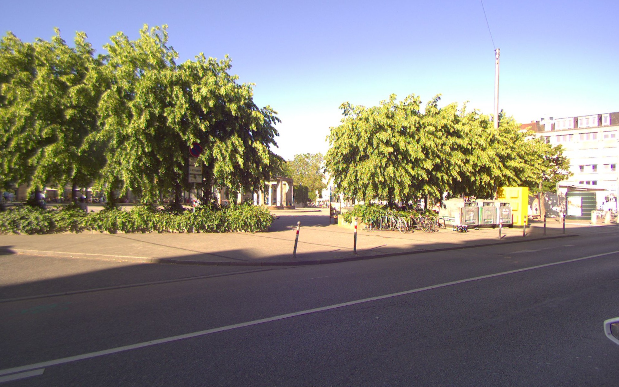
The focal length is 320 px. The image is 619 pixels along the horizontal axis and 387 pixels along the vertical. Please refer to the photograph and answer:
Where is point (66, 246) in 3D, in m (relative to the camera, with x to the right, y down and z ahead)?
(-7.04, 1.41, 9.11)

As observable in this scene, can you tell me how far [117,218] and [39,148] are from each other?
11.6 feet

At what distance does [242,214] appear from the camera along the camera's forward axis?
549 inches

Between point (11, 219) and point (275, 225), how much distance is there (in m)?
10.1

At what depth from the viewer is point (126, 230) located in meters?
13.0

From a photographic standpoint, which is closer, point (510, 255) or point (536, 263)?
point (536, 263)

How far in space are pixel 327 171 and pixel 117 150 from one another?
9.31 m

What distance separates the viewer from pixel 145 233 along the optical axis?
491 inches

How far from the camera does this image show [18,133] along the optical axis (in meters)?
10.9

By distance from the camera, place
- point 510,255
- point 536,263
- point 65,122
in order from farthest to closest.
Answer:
point 65,122, point 510,255, point 536,263

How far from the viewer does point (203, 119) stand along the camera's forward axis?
1286cm

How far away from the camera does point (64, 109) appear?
1144 cm

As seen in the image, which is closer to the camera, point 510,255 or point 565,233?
point 510,255

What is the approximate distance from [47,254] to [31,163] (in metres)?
5.51

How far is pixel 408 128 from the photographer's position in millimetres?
15791

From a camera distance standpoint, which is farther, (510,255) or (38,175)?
(38,175)

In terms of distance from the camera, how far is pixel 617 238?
13502 mm

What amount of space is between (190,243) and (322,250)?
4.31m

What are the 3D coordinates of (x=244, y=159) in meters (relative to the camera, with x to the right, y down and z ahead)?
(-2.95, -1.51, 13.80)

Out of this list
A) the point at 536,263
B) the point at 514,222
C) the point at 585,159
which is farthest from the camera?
the point at 585,159

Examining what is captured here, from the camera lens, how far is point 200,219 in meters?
13.4

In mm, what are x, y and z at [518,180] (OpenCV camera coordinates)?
(14431, -1017, 22199)

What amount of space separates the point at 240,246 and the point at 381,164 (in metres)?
8.55
